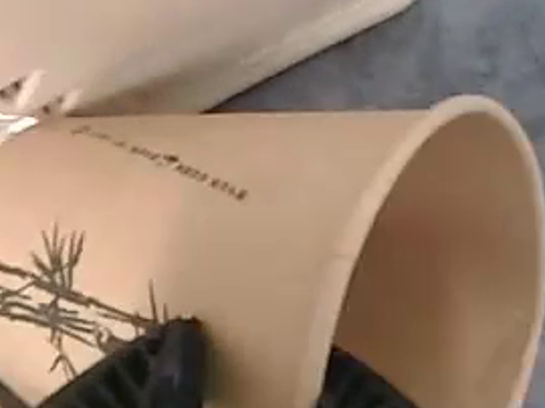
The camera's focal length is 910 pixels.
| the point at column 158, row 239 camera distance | 6 in |
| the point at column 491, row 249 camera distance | 7 in |
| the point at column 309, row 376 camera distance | 5 in |
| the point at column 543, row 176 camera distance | 7 in |
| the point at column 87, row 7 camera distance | 6 in |
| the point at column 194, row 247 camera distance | 5 in |
